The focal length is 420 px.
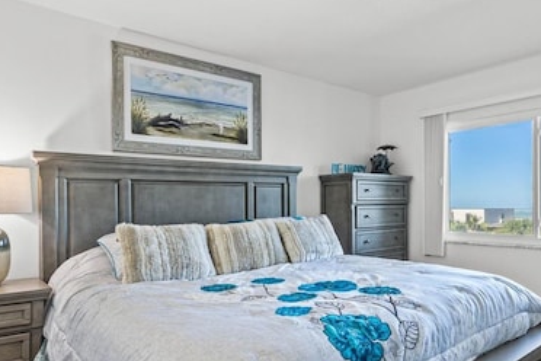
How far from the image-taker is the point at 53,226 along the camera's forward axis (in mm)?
2611

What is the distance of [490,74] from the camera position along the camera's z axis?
389 centimetres

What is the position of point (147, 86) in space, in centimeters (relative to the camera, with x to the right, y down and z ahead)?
(-89, -66, 321)

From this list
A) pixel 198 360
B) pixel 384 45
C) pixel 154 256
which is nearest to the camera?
pixel 198 360

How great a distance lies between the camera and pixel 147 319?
1.47 m

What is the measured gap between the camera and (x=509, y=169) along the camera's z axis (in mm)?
3822

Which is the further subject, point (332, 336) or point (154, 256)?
point (154, 256)

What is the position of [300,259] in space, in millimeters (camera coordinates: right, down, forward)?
(210, 558, 2848)

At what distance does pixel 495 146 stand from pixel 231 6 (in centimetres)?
277

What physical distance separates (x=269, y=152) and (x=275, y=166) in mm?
351

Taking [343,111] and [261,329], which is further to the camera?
[343,111]

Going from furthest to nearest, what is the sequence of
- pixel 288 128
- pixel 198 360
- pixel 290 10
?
pixel 288 128 → pixel 290 10 → pixel 198 360

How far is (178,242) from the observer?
2.45 m

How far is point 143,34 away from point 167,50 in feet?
0.65

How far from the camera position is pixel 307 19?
295 centimetres

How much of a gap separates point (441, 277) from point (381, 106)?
316cm

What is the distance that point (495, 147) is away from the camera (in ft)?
13.0

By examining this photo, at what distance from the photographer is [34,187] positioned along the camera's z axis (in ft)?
8.90

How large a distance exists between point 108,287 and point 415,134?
3.57 metres

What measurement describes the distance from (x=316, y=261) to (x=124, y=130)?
1646 mm

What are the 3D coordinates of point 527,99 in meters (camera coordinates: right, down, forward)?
(2.26, -0.70, 3.64)

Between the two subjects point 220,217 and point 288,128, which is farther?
point 288,128

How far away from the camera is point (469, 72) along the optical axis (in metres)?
4.01
